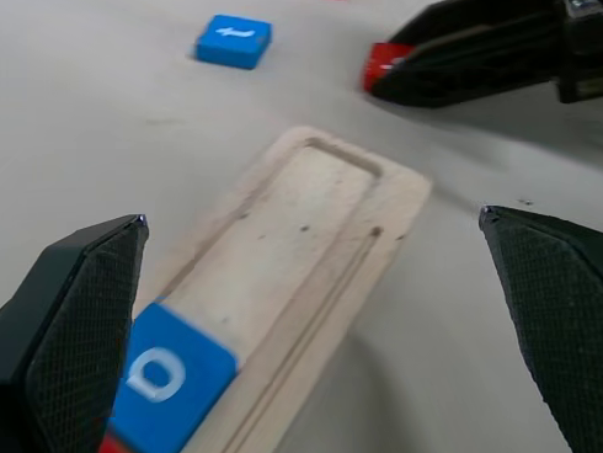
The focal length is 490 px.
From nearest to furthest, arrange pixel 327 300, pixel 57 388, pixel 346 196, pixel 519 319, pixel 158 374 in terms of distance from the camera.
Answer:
1. pixel 57 388
2. pixel 519 319
3. pixel 158 374
4. pixel 327 300
5. pixel 346 196

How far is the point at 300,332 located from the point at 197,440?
40 mm

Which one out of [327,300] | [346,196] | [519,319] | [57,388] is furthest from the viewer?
[346,196]

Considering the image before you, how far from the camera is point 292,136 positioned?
196mm

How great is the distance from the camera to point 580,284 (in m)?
0.07

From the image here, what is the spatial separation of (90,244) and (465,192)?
0.467 ft

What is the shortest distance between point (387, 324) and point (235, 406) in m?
0.05

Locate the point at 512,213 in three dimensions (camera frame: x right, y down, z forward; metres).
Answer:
(0.041, -0.003, 0.095)

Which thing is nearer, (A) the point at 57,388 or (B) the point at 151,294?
(A) the point at 57,388

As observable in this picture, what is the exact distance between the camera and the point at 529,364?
90mm

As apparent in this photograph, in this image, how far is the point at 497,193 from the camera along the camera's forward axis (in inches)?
7.17

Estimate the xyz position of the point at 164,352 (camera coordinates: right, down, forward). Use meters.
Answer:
(-0.036, 0.033, 0.128)

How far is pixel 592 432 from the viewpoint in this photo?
7.2 centimetres

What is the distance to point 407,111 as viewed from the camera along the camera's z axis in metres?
0.21

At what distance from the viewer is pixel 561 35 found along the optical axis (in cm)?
17.0

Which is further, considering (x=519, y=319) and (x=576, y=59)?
(x=576, y=59)

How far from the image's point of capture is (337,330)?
14.4 centimetres

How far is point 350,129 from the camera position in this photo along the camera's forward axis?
20.2cm

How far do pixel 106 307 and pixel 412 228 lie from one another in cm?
11.6

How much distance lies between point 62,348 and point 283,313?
87 mm

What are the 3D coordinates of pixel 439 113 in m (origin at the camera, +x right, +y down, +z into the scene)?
(0.060, -0.049, 0.211)

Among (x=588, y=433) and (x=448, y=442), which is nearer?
(x=588, y=433)
